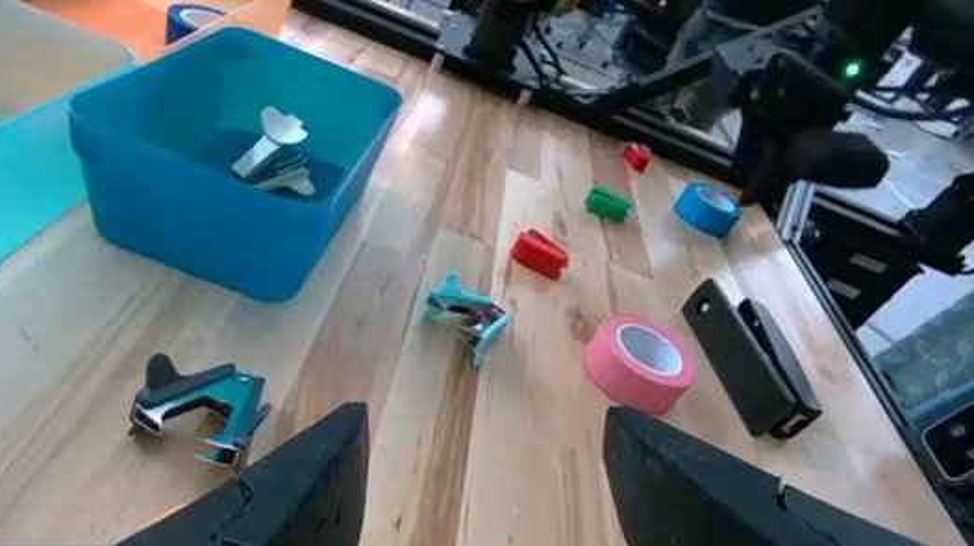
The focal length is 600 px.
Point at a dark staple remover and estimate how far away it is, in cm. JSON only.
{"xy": [200, 402], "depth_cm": 23.7}
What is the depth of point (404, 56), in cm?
67.7
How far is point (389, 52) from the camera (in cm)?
67.1
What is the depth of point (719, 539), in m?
0.072
